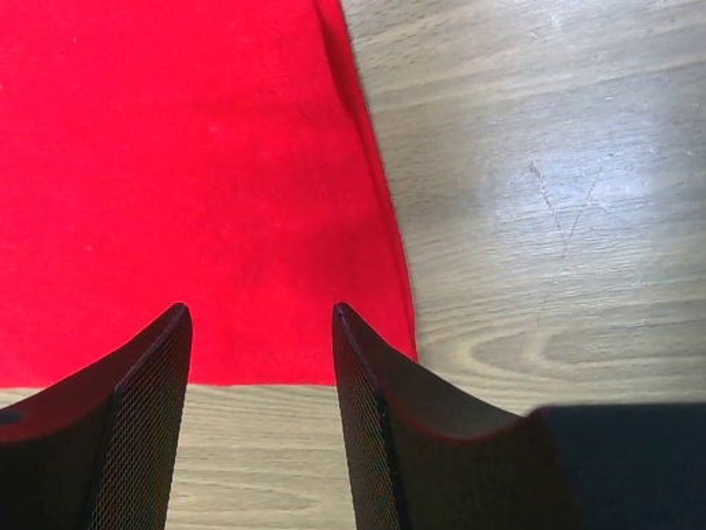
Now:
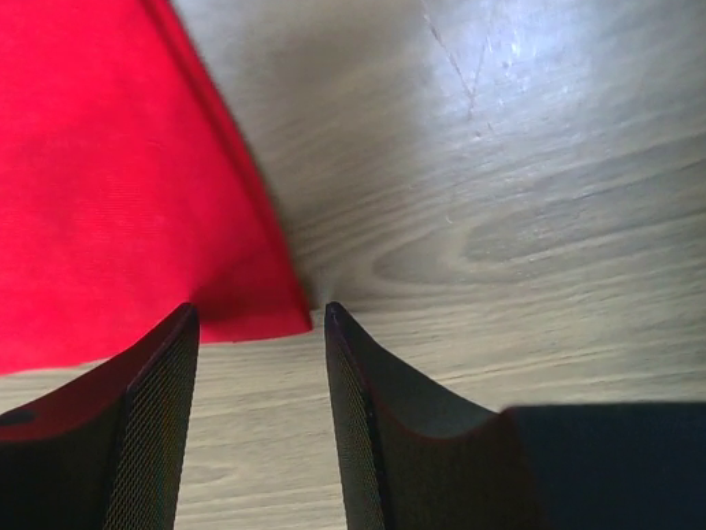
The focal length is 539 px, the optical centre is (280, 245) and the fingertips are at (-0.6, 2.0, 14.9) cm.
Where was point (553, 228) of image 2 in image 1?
[612, 345]
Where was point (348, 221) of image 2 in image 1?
[461, 314]
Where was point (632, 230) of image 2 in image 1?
[672, 358]
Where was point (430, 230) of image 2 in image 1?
[520, 331]
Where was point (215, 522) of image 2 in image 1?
out of view
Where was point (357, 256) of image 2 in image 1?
[463, 341]
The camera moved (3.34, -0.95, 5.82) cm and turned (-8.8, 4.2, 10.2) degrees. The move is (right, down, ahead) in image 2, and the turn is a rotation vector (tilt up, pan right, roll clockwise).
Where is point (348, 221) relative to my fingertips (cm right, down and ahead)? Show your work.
In image 1: (461, 314)
Lens distortion: small
With the camera's turn undone = (461, 314) rotated by (8.8, -4.2, -10.2) degrees = (419, 202)
Parallax in x = 419 - 348 = 71 px
Pixels from centre = 419 - 280 = 139 px
Depth = (focal length * move right - pixels from centre * move ahead) / parallax = (539 * 3.34 - 139 * 5.82) / 71 = (1800.26 - 808.98) / 71 = 991.28 / 71 = 14.0 cm
Right of the camera = (x - centre x) * depth / focal length = (348 - 280) * 14.0 / 539 = 1.8 cm
Down from the camera = (y - centre y) * depth / focal length = (221 - 245) * 14.0 / 539 = -0.6 cm
From the fingertips = (right, down, depth) - fingertips = (1.8, -0.6, 14.0) - (-0.6, 2.0, 14.9) = (2.4, -2.6, -0.9) cm
Between the fingers? no
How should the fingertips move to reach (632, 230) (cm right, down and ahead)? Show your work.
In image 1: (672, 358)
Lens distortion: small
With the camera's turn undone = (672, 358) rotated by (8.8, -4.2, -10.2) degrees = (617, 207)
Parallax in y = 207 - 230 = -23 px
Pixels from centre = 207 - 245 = -38 px
Depth = (focal length * move down - pixels from centre * move ahead) / parallax = (539 * (-0.95) - (-38) * 5.82) / (-23) = (-512.05 - (-221.16)) / (-23) = -290.89 / (-23) = 12.6 cm
Right of the camera = (x - centre x) * depth / focal length = (632 - 280) * 12.6 / 539 = 8.2 cm
Down from the camera = (y - centre y) * depth / focal length = (230 - 245) * 12.6 / 539 = -0.4 cm
From the fingertips = (right, down, depth) - fingertips = (8.2, -0.4, 12.6) - (-0.6, 2.0, 14.9) = (8.8, -2.4, -2.3) cm
Between the fingers? no
